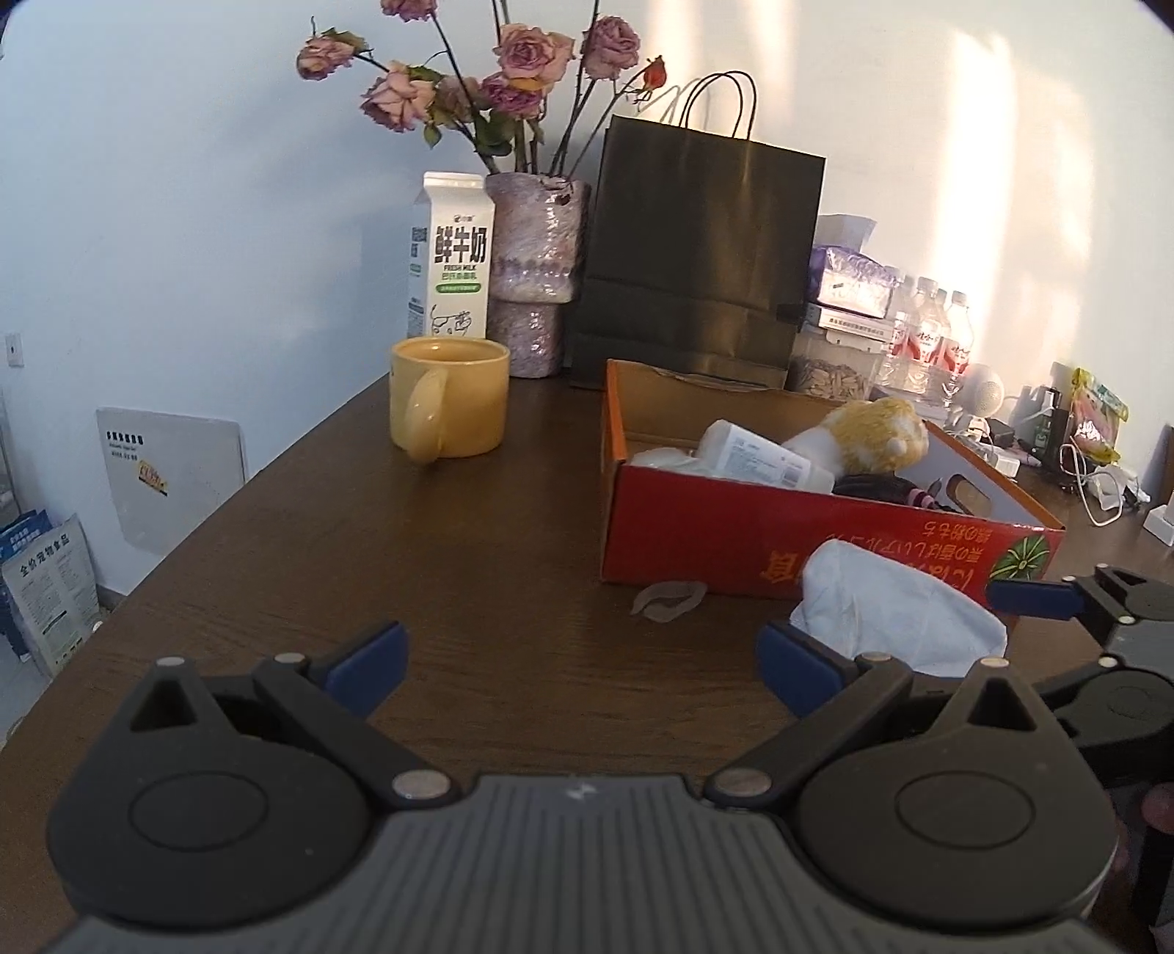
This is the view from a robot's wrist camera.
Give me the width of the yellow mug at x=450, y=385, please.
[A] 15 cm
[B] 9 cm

B

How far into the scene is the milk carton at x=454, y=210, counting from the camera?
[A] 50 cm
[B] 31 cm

A

